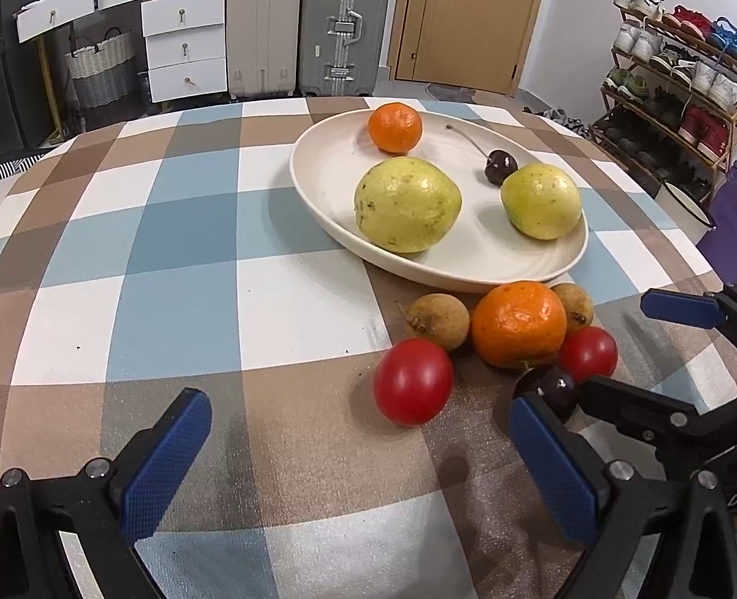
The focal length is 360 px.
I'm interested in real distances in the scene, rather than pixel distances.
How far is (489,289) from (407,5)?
2.06 meters

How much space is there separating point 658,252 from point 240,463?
0.36 meters

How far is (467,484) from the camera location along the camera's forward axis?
12.0cm

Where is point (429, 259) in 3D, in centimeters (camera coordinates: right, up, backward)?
(3.3, 2.1, -19.0)

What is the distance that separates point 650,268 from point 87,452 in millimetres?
384

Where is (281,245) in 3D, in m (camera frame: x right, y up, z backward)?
(-0.047, 0.029, -0.188)

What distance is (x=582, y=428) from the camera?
0.14 m

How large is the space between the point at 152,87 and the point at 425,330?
5.280ft

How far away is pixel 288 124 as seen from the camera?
0.29m

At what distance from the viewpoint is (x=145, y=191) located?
0.678ft

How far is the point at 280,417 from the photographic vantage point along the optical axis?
0.425ft

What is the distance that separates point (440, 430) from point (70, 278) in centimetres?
21.0

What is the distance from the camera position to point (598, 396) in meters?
0.12

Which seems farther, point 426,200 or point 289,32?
point 289,32

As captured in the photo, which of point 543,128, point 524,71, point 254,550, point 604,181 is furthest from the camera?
point 524,71

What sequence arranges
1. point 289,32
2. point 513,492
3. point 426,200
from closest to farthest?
point 513,492 < point 426,200 < point 289,32

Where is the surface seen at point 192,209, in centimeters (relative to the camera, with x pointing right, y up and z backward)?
(-11.0, 5.6, -19.9)

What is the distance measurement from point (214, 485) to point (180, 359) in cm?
5.7

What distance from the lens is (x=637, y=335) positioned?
181 millimetres

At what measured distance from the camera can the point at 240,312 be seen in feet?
0.52

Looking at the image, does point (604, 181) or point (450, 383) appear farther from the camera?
point (604, 181)

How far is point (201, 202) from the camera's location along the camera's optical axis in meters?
0.20

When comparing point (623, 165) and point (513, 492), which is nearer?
point (513, 492)
